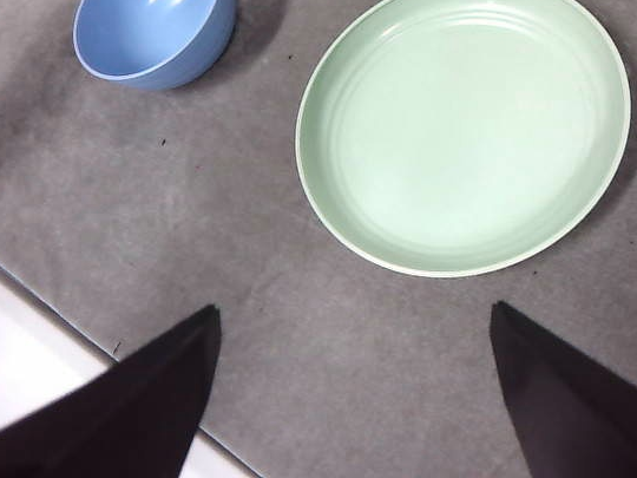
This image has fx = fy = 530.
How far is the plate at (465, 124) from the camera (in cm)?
31.0
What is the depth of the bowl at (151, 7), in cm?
44.3
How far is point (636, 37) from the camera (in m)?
0.328
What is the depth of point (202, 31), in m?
0.384
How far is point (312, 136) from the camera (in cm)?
36.2
